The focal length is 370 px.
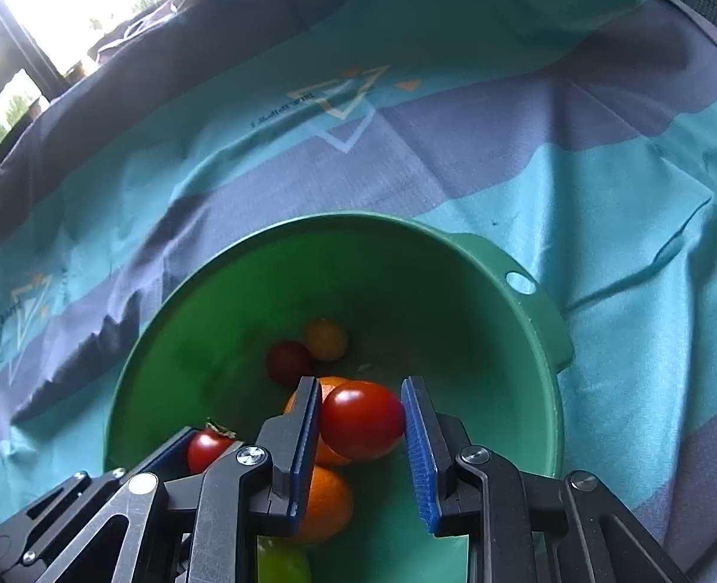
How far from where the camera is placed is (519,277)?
0.13m

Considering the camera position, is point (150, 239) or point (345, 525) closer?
point (345, 525)

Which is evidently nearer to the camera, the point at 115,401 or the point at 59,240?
the point at 115,401

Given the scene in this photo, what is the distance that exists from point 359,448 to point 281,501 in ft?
0.14

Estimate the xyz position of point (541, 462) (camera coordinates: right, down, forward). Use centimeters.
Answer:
(5.5, 5.2, 9.2)

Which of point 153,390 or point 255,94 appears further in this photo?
point 255,94

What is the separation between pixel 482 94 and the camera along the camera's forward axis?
1.104 ft

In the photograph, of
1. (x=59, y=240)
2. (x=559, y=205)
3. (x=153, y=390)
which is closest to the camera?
(x=153, y=390)

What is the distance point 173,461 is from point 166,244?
0.26 meters

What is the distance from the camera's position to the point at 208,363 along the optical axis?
8.29 inches

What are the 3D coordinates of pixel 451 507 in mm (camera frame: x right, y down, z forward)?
(20, 47, 67)

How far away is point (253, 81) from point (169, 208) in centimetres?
24.3

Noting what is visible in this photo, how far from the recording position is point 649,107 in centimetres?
25.6

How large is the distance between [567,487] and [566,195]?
22.2 cm

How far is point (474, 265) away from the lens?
13.1 centimetres

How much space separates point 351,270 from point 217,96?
1.397ft

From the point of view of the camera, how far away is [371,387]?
116mm

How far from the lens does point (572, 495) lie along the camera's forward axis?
62 millimetres

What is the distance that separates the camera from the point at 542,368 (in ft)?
0.33

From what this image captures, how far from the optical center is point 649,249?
0.619ft

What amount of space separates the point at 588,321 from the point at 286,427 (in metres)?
0.18

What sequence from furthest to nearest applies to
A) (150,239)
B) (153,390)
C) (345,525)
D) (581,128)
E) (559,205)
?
1. (150,239)
2. (581,128)
3. (559,205)
4. (153,390)
5. (345,525)

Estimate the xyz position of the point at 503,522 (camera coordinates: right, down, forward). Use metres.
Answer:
(0.028, 0.045, 0.057)
